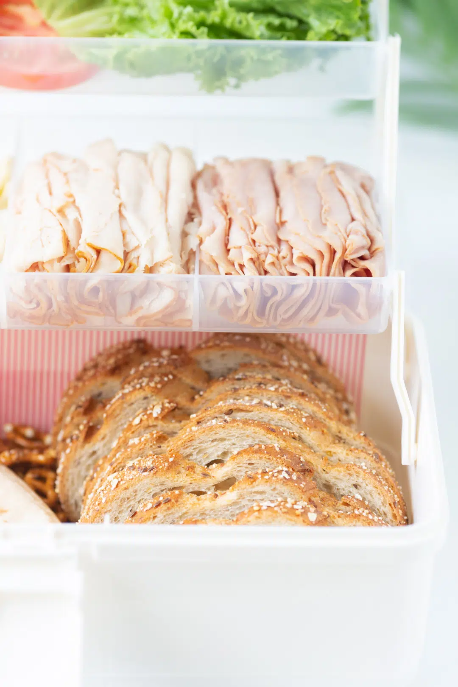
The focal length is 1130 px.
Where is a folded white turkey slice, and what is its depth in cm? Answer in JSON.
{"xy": [100, 211], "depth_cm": 46.1}
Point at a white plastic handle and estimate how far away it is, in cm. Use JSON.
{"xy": [392, 135], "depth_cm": 48.9}
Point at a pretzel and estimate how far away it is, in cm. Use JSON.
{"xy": [43, 484], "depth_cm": 52.8}
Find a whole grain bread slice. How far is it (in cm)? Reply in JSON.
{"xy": [213, 483], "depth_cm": 44.8}
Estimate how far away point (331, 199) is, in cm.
47.4
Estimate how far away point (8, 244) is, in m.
0.460
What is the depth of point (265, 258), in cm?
45.8
